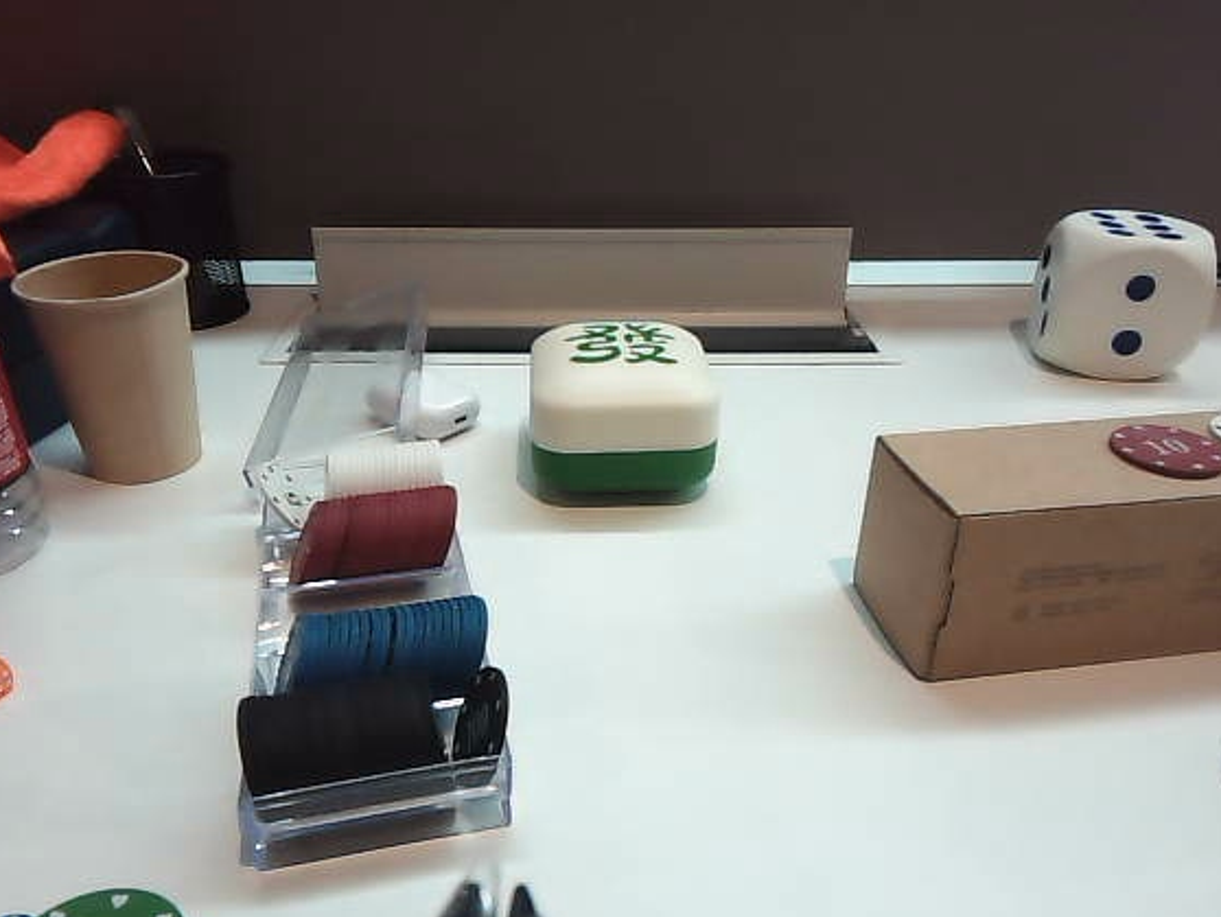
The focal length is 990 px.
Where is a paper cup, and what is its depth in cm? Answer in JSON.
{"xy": [112, 362], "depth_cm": 44.3}
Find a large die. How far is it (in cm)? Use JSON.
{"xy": [1121, 289], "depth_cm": 56.2}
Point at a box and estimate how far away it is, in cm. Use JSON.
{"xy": [1062, 550], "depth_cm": 33.3}
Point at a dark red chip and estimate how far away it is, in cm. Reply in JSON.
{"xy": [1167, 449], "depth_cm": 35.6}
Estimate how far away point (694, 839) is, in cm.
29.2
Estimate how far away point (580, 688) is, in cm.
35.0
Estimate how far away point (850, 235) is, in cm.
67.7
